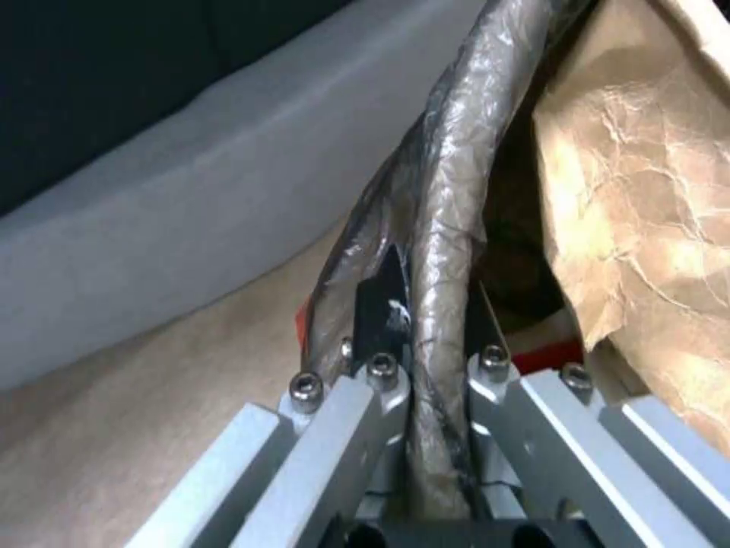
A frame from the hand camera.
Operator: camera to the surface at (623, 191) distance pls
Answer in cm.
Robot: 13.2cm
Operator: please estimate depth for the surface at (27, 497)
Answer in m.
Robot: 0.322m
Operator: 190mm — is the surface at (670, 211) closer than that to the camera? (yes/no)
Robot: yes
